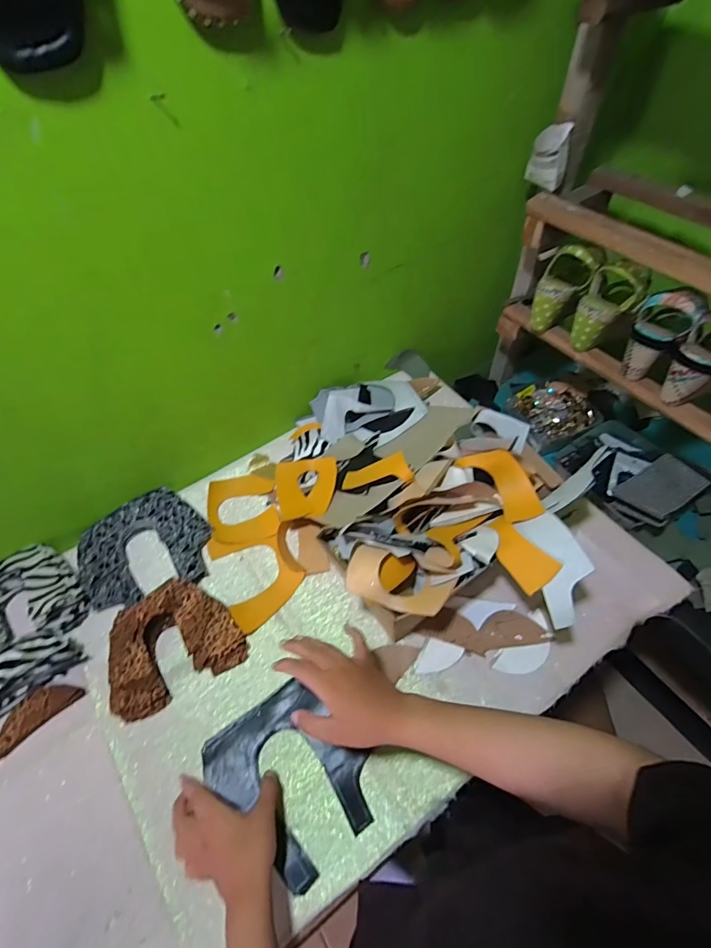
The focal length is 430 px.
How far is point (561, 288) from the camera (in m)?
0.72
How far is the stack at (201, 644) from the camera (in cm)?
59.4
